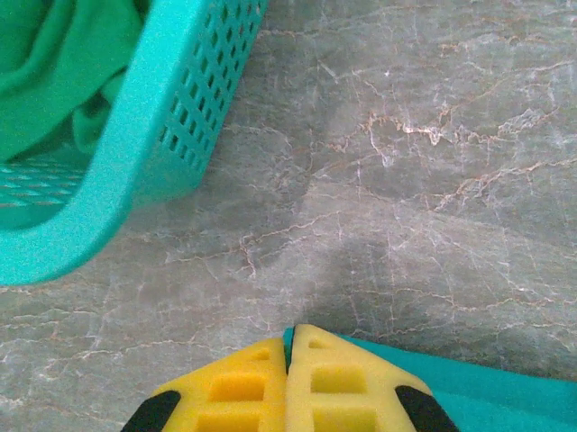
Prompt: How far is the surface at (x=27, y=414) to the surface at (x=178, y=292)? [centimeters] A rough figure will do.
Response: 11 cm

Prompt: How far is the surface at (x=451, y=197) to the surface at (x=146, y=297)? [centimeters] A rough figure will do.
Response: 16 cm

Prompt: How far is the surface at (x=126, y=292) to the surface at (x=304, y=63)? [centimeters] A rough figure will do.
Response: 16 cm

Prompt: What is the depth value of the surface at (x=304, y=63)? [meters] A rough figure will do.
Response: 0.19 m

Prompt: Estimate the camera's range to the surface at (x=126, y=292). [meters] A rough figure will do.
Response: 0.19 m

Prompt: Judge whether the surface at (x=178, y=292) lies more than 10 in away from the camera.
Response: No

